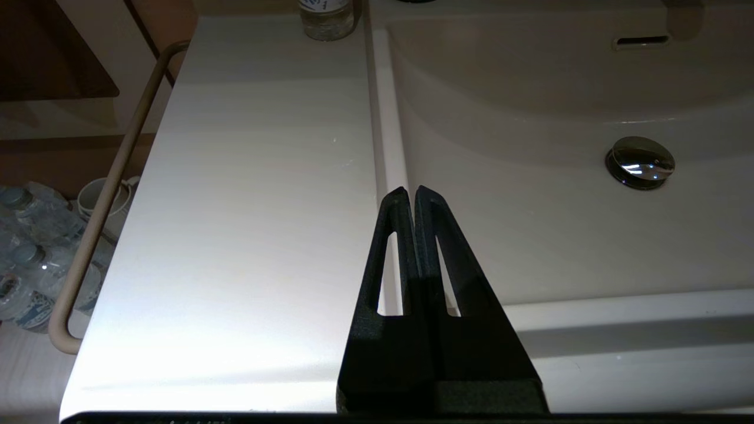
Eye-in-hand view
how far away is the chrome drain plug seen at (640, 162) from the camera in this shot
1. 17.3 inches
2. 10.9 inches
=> 1.
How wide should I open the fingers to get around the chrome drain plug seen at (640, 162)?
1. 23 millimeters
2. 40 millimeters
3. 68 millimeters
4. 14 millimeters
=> 3.
